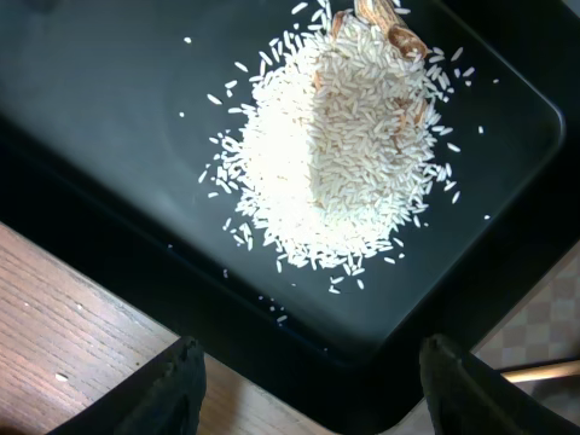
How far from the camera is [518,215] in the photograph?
7.10 inches

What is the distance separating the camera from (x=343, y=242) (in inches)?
7.58

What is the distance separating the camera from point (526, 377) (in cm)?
20.8

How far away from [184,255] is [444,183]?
13.2cm

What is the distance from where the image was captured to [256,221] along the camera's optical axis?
0.193 metres

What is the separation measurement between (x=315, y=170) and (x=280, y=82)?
0.138 ft

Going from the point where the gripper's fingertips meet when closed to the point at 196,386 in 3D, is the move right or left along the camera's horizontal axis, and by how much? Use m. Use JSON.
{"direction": "left", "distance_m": 0.026}

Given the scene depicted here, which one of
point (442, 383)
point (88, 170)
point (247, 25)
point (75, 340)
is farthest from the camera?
point (75, 340)

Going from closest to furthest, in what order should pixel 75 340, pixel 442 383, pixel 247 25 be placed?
1. pixel 442 383
2. pixel 247 25
3. pixel 75 340

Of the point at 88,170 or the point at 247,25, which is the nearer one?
the point at 247,25

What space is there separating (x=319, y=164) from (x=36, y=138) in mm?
133

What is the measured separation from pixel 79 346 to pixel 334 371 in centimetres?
14.0

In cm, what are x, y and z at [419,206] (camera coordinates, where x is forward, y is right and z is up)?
(18.7, 6.3, 0.6)

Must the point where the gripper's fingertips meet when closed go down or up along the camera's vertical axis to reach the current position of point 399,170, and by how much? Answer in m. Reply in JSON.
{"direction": "up", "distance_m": 0.055}

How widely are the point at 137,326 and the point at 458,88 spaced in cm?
20.1

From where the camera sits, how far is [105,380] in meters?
0.224

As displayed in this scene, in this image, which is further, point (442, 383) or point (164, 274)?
point (164, 274)

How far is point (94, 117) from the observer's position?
7.29 inches

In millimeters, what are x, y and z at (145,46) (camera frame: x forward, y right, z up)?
(176, -64, 76)

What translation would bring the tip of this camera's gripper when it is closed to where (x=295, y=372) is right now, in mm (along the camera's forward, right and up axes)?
(95, -1, -41)

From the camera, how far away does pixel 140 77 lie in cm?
18.0

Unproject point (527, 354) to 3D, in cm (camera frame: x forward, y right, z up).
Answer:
(20.6, 12.9, -7.5)

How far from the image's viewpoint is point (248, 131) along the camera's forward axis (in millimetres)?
181

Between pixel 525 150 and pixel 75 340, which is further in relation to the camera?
pixel 75 340

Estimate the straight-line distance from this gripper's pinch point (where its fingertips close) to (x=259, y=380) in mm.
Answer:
86

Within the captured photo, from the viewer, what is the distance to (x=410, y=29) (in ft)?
0.547

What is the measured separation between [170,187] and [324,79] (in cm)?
8.8
